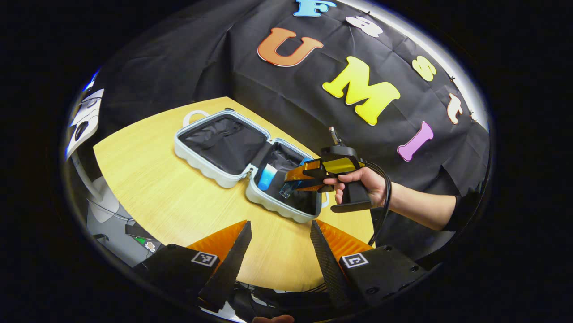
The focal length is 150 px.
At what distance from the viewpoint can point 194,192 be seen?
0.845 feet

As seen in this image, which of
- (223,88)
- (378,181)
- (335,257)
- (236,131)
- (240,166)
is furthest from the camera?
(223,88)

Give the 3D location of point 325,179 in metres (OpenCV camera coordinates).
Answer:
(0.085, 0.040, 0.292)

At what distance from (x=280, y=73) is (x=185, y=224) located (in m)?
0.758

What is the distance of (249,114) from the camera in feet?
2.253

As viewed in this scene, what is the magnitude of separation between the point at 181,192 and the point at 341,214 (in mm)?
563

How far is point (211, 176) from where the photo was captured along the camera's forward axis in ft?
0.944

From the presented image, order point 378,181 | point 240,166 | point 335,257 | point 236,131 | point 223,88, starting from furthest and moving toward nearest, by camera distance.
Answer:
1. point 223,88
2. point 236,131
3. point 240,166
4. point 378,181
5. point 335,257

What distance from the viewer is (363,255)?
0.206 ft

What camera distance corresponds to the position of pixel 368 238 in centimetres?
49.9

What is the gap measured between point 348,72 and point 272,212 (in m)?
0.736

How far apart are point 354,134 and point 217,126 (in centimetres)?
64.1

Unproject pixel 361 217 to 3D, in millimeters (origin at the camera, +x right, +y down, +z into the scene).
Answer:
(383, 313, 596)

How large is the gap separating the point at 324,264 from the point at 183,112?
60.1cm

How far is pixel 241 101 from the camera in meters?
0.696

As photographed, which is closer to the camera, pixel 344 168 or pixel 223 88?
pixel 344 168

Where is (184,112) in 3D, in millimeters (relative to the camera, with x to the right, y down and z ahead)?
(-379, -216, 401)

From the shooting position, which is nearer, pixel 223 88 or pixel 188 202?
pixel 188 202

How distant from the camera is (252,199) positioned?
1.039 feet

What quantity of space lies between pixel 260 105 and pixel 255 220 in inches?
25.13

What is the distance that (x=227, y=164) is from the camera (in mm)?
311

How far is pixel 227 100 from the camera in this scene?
26.18 inches

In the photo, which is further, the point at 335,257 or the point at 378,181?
the point at 378,181
